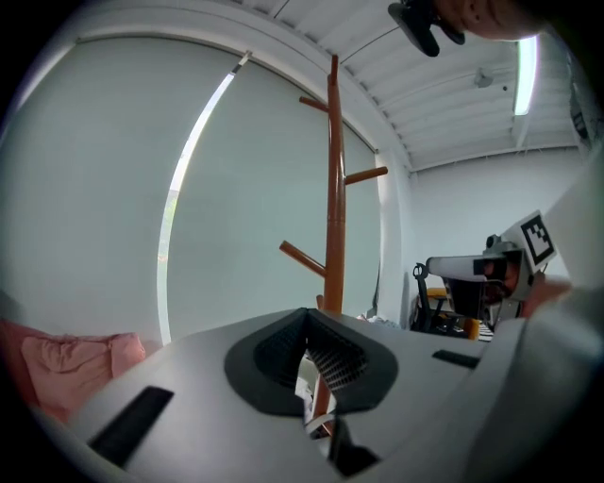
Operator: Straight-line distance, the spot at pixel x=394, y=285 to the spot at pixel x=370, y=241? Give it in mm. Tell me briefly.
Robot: It's about 549 mm.
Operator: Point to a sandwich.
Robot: I'd need a view that shows the sandwich, and this one doesn't.
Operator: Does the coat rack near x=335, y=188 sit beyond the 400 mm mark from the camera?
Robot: No.
